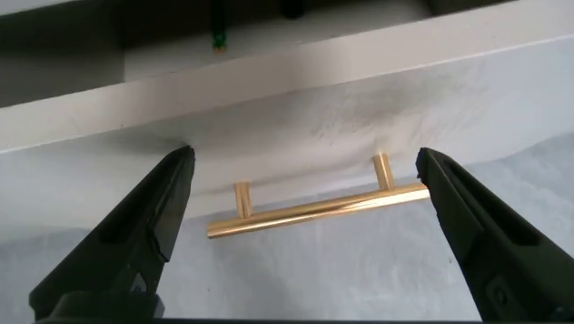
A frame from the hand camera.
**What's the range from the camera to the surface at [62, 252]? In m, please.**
about 0.700 m

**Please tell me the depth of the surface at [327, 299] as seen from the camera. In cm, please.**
about 57.8 cm

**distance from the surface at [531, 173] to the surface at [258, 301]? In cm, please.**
about 60.1 cm

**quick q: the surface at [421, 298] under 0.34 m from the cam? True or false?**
false

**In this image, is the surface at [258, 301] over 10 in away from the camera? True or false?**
true

